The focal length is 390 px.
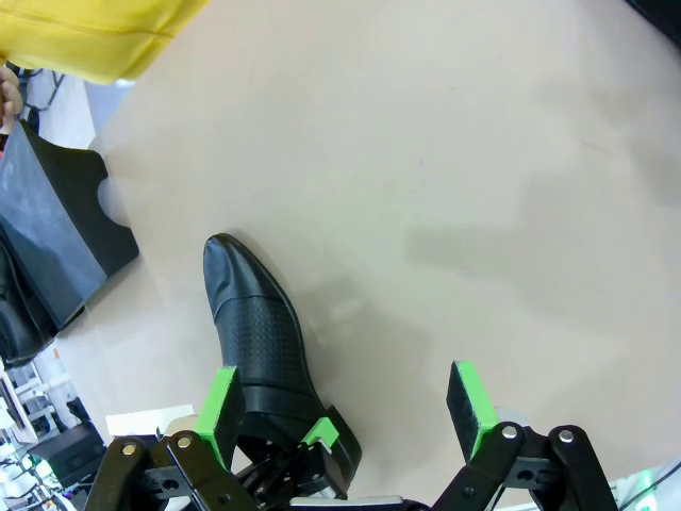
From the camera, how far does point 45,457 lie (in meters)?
1.778

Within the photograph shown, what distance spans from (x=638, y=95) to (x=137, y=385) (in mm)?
699

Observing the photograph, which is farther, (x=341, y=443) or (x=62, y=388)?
(x=62, y=388)

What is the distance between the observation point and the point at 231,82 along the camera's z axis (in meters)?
0.332

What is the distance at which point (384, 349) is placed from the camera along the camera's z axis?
0.327 metres

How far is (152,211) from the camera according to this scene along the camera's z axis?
418 millimetres

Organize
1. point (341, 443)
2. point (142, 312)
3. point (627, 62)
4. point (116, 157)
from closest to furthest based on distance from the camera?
point (627, 62)
point (341, 443)
point (116, 157)
point (142, 312)

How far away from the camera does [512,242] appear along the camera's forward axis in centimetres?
26.2

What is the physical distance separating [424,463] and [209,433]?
312 mm

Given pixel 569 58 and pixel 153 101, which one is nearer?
pixel 569 58

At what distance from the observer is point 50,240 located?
16.12 inches

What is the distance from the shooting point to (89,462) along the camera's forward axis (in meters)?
1.985

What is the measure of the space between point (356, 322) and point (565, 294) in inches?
6.86

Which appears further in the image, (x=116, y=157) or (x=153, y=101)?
(x=116, y=157)

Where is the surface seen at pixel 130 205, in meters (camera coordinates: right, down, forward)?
(-0.266, -0.073, 0.435)

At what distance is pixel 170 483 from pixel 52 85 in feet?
10.282

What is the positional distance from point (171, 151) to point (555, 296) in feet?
1.299

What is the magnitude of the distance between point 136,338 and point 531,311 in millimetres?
497

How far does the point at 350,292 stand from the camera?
12.93 inches

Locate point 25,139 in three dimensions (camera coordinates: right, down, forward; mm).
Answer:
(-392, -154, 346)

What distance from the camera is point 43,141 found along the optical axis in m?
0.362

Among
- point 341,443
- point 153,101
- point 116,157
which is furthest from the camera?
point 116,157

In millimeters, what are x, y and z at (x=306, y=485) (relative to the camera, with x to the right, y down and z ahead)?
(-28, 184, 283)
